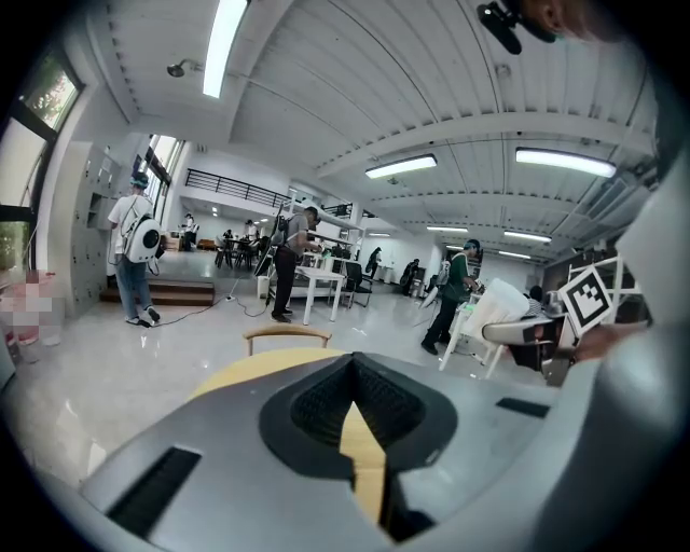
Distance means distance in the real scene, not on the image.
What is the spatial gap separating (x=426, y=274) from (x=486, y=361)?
330.4 cm

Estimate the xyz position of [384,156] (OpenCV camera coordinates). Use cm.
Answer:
(62.2, -201.2, 238.1)

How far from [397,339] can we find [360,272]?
1795 mm

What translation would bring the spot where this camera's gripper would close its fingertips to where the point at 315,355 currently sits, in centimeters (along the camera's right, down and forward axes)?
(-11.3, 20.7, 37.9)

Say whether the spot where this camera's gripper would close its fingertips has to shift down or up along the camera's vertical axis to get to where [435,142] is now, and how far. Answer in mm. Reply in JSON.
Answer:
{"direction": "up", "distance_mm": 1899}

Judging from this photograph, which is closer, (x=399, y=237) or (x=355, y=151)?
(x=355, y=151)

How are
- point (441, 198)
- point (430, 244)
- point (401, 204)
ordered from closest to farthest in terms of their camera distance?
point (441, 198), point (401, 204), point (430, 244)

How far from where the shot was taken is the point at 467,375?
1578 millimetres

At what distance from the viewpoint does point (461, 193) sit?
9.090ft

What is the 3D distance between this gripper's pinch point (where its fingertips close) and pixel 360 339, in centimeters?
221.2

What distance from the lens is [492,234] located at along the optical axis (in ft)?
13.359

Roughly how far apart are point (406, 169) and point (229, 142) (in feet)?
10.075

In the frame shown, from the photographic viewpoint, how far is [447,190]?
9.389ft

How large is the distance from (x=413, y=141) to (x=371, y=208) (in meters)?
2.820

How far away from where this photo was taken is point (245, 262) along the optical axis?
436.0cm

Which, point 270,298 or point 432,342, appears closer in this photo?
point 432,342

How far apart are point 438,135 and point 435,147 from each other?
45.2 cm

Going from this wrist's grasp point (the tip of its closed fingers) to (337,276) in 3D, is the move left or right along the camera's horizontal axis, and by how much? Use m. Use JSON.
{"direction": "left", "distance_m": 0.155}

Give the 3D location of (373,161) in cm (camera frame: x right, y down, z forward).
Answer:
(46.3, -204.6, 255.8)

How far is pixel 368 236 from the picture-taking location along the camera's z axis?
5487mm

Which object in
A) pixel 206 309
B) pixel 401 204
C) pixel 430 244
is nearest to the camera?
pixel 206 309

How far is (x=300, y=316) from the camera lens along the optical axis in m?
2.486

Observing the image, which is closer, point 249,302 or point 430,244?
point 249,302

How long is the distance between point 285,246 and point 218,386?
6.156ft

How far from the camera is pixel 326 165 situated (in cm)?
295.7

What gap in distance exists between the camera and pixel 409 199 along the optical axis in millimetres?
3725

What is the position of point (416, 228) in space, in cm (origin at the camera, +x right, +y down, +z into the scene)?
(219.9, -149.6, 486.0)
